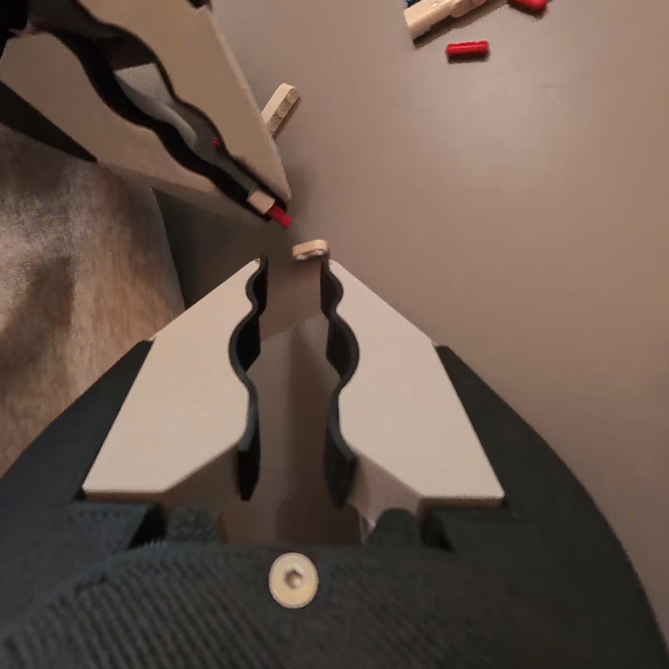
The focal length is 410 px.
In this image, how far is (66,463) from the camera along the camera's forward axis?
0.215 feet

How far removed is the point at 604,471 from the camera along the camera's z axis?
0.118 meters

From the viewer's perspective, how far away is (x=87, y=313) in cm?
17.5

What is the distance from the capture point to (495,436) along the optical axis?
0.255 ft

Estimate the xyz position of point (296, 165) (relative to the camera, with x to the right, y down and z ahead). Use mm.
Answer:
(-18, -80, 184)

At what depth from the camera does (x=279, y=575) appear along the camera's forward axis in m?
0.054

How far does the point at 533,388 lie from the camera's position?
5.04 inches

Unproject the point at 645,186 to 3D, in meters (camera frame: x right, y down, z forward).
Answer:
(0.089, -0.044, 0.124)

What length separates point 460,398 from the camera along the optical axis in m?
0.084

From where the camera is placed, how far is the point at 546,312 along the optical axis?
0.426 ft

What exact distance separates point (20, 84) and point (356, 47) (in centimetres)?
14.0

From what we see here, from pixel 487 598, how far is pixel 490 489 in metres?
0.019

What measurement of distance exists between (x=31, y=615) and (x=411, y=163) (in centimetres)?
16.3

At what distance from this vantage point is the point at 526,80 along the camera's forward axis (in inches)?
5.65

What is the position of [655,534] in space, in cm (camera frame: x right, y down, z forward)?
(7.7, 4.7, 11.2)
